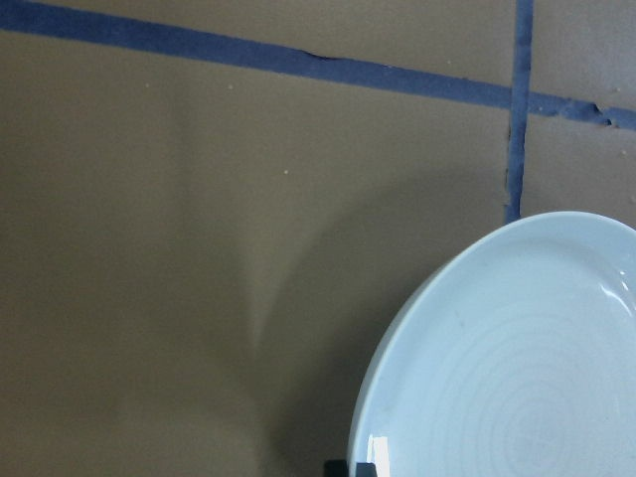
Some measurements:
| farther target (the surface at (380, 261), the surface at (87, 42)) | The surface at (380, 261) |
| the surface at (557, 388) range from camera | 20.8 centimetres |
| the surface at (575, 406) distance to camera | 21.1 centimetres |
